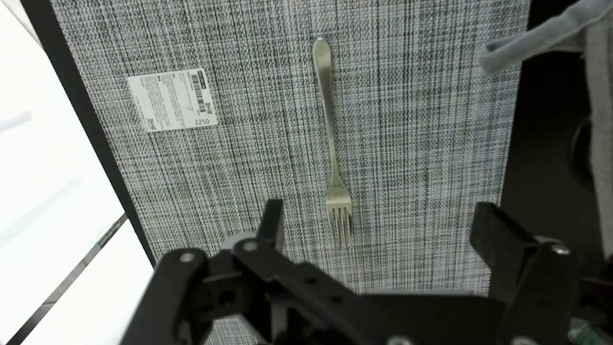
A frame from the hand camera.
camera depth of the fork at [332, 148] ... 11 in
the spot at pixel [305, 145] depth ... 11 in
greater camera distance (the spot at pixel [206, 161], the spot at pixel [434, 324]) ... The spot at pixel [206, 161]
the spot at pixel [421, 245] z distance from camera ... 13 in
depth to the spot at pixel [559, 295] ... 3 in
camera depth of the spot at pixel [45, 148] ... 32 in
